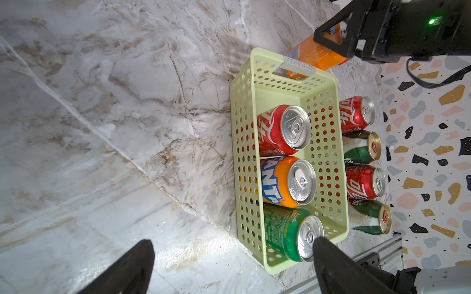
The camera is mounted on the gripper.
What's the approach distance from the fingertips to the red can near (357, 107) in centimeters?
~25.4 centimeters
How should the TCP move, along its own three axes, to reach the pale green basket near (260, 90) in centimeters?
5.7 centimeters to the right, 4.4 centimeters up and 28.8 centimeters forward
Depth to the dark green can near (293, 228), please. Answer in centimeters.
~20.7 centimeters
Work out how much the end effector should move sideways and vertically to point at the red can near (357, 107). Answer in centimeters.
23.7 centimeters to the right and 1.9 centimeters up
Estimate the left/right move needed to align the gripper with the dark green can near (293, 228). Answer in centimeters.
7.6 centimeters to the right
